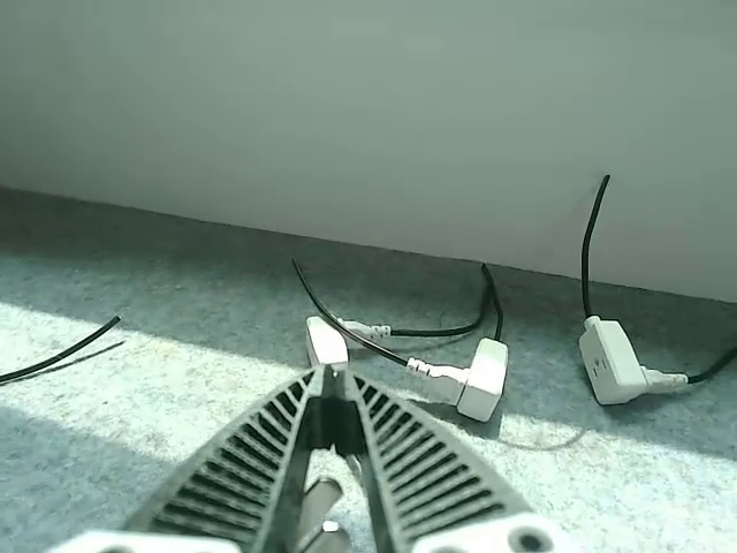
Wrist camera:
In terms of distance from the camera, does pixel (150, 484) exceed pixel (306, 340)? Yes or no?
No.
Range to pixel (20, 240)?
Roughly 19.3 inches.
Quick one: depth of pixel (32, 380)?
Roughly 13.3 inches.
